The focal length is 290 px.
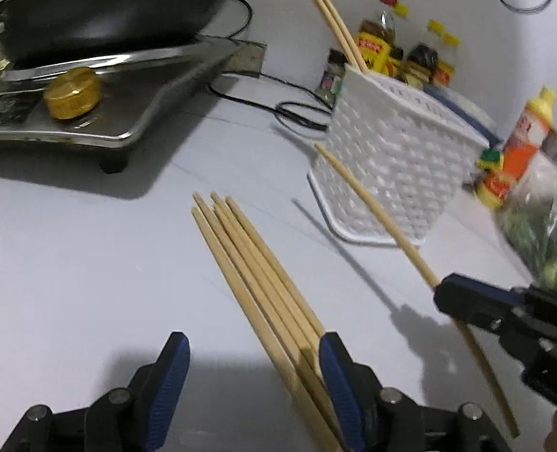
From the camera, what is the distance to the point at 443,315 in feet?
0.643

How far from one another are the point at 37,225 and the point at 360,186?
234mm

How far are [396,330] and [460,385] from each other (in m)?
0.067

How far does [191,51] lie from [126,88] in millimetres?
132

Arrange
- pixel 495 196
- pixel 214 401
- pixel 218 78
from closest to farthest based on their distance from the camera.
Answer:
1. pixel 214 401
2. pixel 495 196
3. pixel 218 78

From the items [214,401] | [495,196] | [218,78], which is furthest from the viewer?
[218,78]

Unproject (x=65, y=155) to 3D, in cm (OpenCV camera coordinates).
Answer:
(-20.7, -7.8, 22.9)

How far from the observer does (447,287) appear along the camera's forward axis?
134 millimetres

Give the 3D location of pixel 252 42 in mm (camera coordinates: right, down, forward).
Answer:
(-42, -376, 507)

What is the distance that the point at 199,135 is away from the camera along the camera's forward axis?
0.299 metres

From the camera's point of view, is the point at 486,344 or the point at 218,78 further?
the point at 218,78

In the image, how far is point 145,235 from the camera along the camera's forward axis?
0.595 ft

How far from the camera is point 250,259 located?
0.183 m

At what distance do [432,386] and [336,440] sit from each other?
0.080 metres

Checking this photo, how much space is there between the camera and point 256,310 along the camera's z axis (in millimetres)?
156

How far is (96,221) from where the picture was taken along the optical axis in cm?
17.9

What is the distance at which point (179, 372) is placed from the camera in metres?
0.094

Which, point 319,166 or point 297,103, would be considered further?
point 297,103

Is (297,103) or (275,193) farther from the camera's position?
(297,103)

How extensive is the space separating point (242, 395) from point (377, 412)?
77mm

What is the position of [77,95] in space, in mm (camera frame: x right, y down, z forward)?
(-122, -87, 139)

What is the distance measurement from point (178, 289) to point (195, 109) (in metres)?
0.278

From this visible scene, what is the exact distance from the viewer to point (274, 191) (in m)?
0.252
